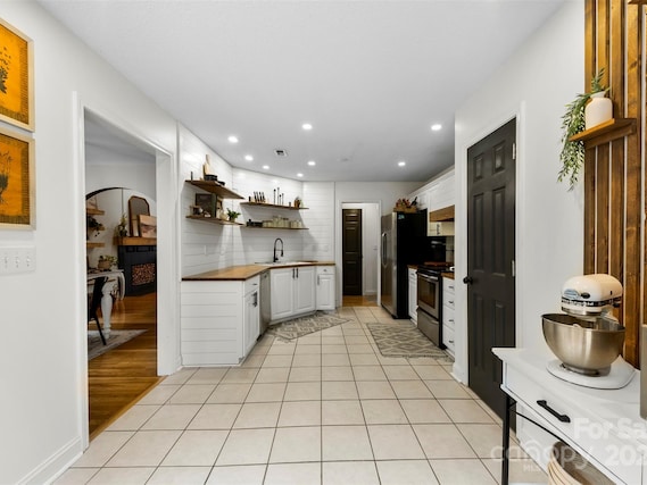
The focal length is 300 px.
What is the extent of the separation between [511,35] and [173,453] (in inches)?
128

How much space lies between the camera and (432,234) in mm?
4393

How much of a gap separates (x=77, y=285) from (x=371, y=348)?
9.40 ft

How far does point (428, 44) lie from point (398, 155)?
233 centimetres

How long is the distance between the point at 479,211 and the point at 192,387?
113 inches

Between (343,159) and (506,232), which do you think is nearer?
(506,232)

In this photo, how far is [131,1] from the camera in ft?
5.09

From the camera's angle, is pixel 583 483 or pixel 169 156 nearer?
pixel 583 483

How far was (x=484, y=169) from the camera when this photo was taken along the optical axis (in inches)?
90.8

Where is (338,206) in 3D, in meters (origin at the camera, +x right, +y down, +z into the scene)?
(0.29, -0.71, 5.80)

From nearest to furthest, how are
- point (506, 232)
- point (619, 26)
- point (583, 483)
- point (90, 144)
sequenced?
point (583, 483) → point (619, 26) → point (506, 232) → point (90, 144)

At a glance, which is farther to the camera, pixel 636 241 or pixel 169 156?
pixel 169 156

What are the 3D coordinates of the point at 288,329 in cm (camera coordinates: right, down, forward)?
(-51, 127, 432)

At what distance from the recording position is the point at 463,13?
1.59 metres

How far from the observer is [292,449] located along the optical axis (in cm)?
181

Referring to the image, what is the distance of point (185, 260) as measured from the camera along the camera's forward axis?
10.4 ft

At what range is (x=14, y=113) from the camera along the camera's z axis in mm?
1432

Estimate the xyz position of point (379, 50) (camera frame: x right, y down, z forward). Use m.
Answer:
(0.36, -1.23, 1.90)

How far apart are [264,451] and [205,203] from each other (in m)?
2.61

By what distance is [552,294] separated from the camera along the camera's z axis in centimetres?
165

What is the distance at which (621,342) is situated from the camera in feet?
3.19

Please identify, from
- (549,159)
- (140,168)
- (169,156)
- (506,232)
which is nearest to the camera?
(549,159)

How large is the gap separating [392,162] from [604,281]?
3.72 meters
